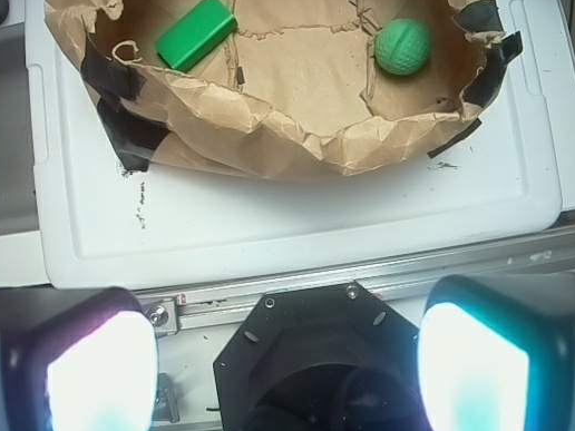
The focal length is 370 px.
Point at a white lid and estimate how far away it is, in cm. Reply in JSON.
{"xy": [304, 208], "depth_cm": 28.4}
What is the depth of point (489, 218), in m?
0.277
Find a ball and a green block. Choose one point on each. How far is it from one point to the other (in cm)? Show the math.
Ball: pixel (401, 47), depth: about 25.7 cm
Green block: pixel (196, 32), depth: about 27.7 cm
Gap across the image: about 15.1 cm
Depth gap = 27.7 - 25.7 = 2.0 cm
Straight-line distance = sqrt(gap across the image^2 + depth gap^2) = sqrt(15.1^2 + 2.0^2) = 15.2 cm
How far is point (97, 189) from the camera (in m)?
0.292
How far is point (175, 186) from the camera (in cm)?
28.9
